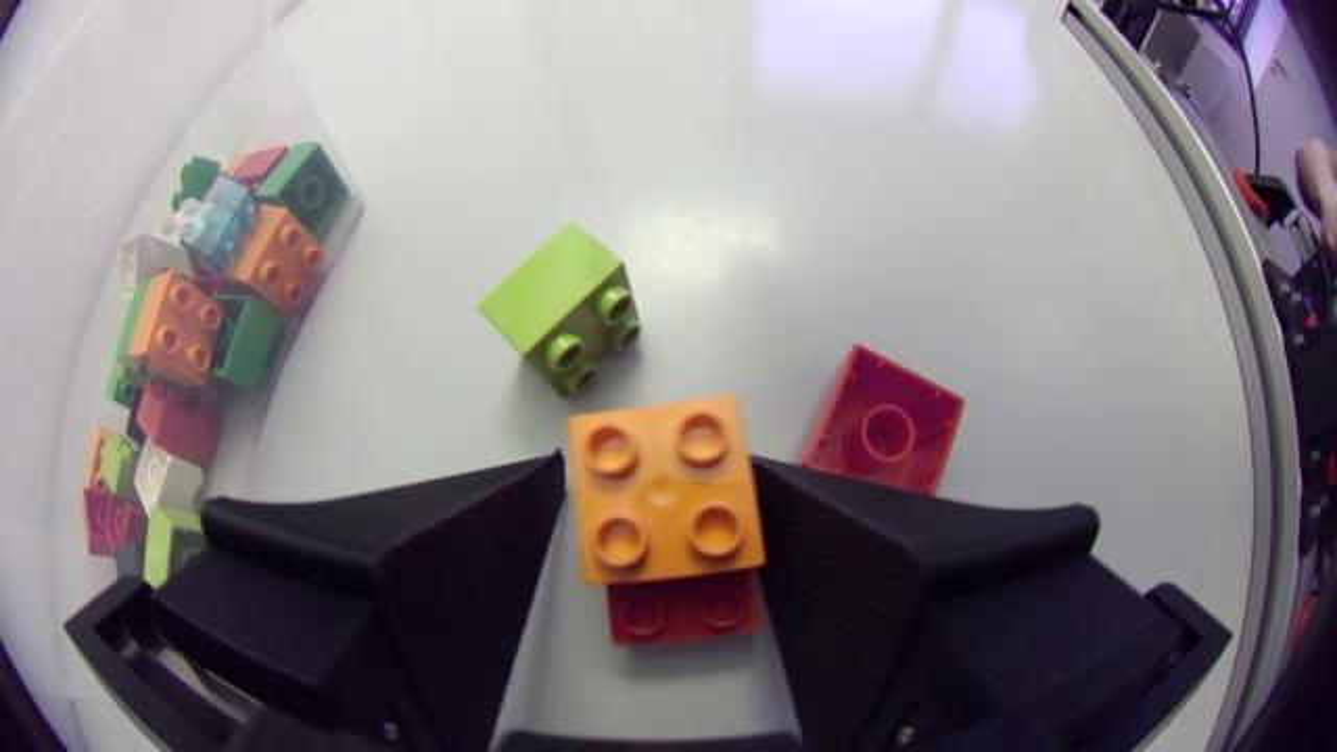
1. Depth of the light green brick near column 565, row 308 from the viewer? Answer in a sentence.
In this image, the depth of the light green brick near column 565, row 308 is roughly 10.4 cm.
2. Determine the physical width of the orange brick near column 663, row 491. Answer in a sentence.
From the image, the width of the orange brick near column 663, row 491 is estimated at 3.1 cm.
3. Depth-wise, which is further back, the orange brick near column 663, row 491 or the red brick near column 884, row 420? Answer in a sentence.
As for the orange brick near column 663, row 491 and the red brick near column 884, row 420, the farther away is the red brick.
